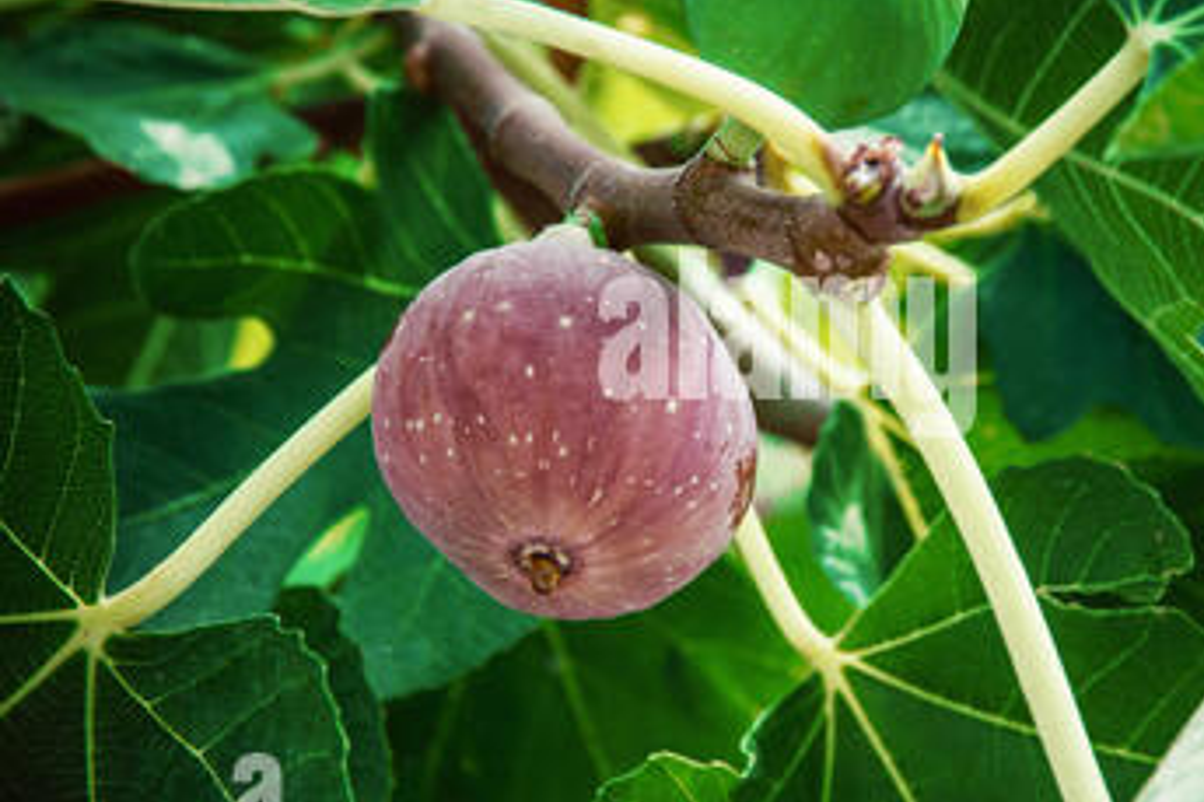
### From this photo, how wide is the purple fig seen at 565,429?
~48 mm

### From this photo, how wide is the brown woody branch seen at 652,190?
~11 mm

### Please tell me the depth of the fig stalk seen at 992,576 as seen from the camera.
~327 mm

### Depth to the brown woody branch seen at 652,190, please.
~325 mm

